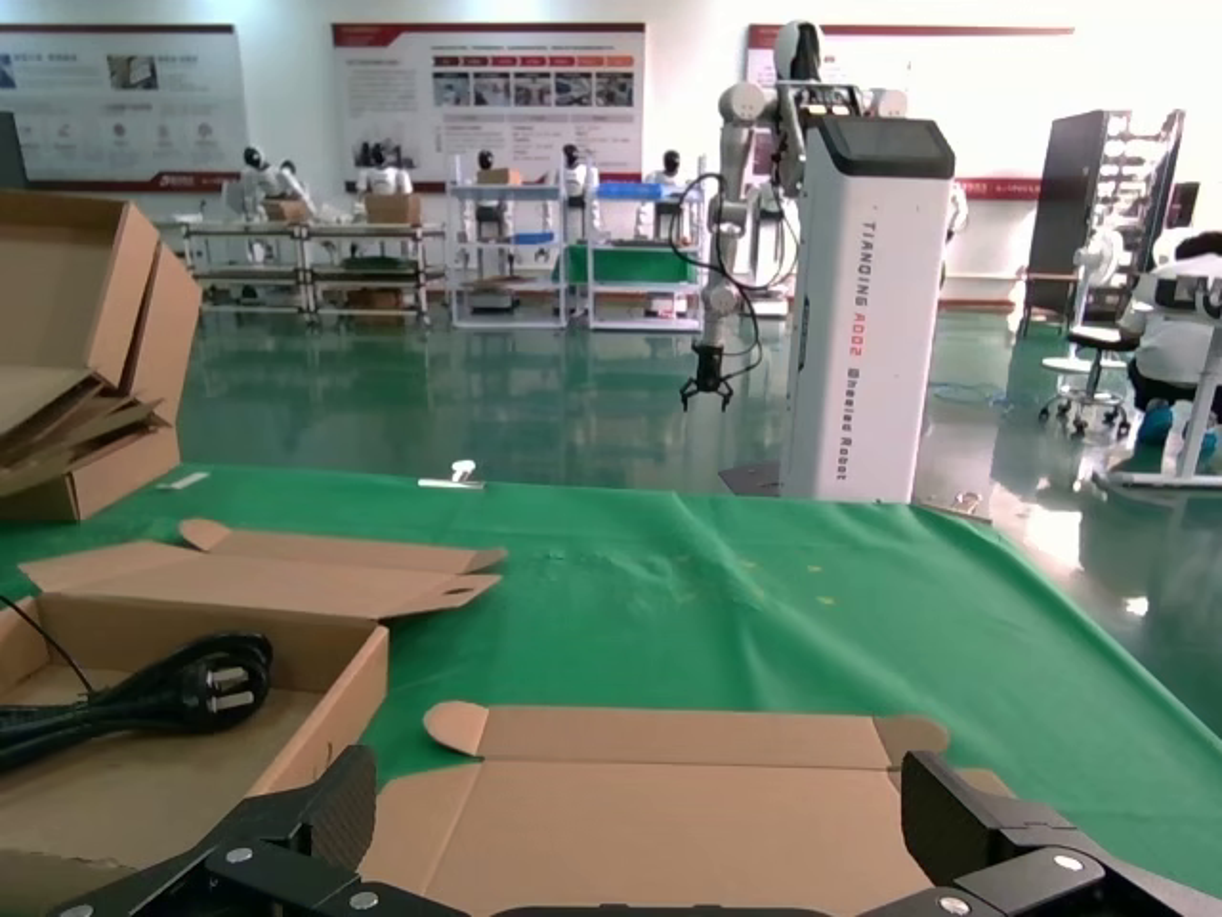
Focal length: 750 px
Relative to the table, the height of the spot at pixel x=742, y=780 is 0 mm.
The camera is 295 mm above the table.
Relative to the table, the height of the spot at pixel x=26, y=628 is 36 mm.
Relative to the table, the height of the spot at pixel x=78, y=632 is 26 mm.
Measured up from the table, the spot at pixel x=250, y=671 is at 31 mm.
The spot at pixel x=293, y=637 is 35 mm above the table.
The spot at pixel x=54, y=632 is 26 mm above the table.
